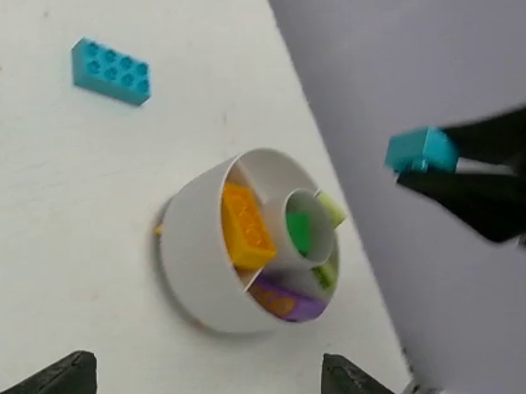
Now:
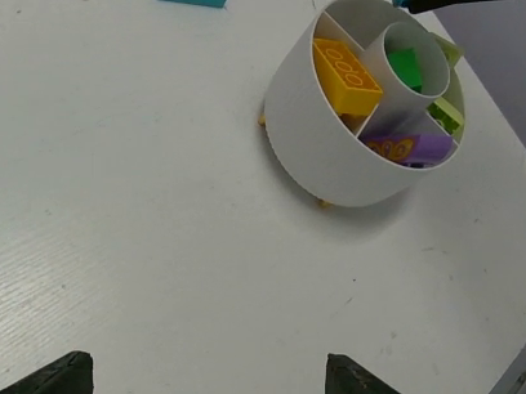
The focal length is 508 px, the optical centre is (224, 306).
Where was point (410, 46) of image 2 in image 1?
[306, 211]
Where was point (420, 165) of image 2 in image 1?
[296, 320]
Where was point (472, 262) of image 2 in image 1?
[319, 384]
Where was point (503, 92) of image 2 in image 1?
[367, 225]
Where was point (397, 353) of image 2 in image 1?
out of view
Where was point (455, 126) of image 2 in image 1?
[329, 284]
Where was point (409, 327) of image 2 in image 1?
out of view
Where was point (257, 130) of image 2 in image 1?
[150, 238]
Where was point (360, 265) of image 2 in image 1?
[223, 385]
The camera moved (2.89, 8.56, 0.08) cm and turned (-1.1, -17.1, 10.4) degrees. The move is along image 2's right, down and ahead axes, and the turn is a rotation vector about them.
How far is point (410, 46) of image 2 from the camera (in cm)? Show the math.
In image 1: (306, 211)
Lens distortion: small
Without the rotation = (306, 211) rotated by (1.1, 17.1, -10.4) degrees = (452, 162)
Parallax in y = 162 - 46 = 116 px
Pixels from centre = 162 - 306 = -144 px
Depth = (focal length × move down - pixels from centre × move ahead) / parallax = (508 × 8.56 - (-144) × 0.08) / 116 = (4348.48 - (-11.52)) / 116 = 4360 / 116 = 37.6 cm
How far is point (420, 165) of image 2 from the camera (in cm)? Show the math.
In image 1: (296, 320)
Lens distortion: small
Without the rotation = (296, 320) rotated by (1.1, 17.1, -10.4) degrees = (462, 282)
Parallax in y = 282 - 165 = 117 px
Pixels from centre = 282 - 306 = -24 px
Depth = (focal length × move down - pixels from centre × move ahead) / parallax = (508 × 8.56 - (-24) × 0.08) / 117 = (4348.48 - (-1.92)) / 117 = 4350.4 / 117 = 37.2 cm
